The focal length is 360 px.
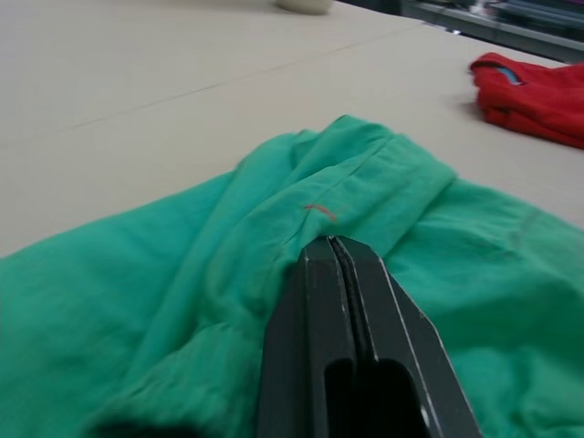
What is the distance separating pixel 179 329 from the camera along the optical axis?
0.083m

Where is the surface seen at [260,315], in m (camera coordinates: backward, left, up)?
(-0.077, 0.007, -0.021)

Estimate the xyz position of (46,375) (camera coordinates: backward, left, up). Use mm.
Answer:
(-75, 51, -33)

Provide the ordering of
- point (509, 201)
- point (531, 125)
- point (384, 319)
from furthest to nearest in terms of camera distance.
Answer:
1. point (531, 125)
2. point (509, 201)
3. point (384, 319)

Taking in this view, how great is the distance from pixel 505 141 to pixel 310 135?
224 millimetres

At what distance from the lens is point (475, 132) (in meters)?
0.306

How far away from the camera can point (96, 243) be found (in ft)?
0.322

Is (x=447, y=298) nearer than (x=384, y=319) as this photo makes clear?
No

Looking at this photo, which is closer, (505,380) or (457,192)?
(505,380)

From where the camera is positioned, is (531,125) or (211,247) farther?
(531,125)

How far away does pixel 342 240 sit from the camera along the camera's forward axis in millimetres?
84

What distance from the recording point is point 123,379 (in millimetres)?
76

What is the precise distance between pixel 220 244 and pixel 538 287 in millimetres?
87

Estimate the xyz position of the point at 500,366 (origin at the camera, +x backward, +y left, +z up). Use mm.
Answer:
(-90, -53, -37)

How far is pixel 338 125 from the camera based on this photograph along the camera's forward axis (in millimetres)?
150

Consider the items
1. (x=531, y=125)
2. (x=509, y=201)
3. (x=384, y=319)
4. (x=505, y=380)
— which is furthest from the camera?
(x=531, y=125)

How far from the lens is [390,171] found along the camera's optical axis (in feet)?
0.410

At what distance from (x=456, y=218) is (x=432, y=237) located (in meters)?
0.015

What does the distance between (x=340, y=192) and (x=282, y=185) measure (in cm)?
2.8

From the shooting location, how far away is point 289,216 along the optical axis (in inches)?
3.96

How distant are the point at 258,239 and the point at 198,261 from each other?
0.058ft

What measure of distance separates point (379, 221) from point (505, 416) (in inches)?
2.29

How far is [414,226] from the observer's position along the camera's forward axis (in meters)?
0.118
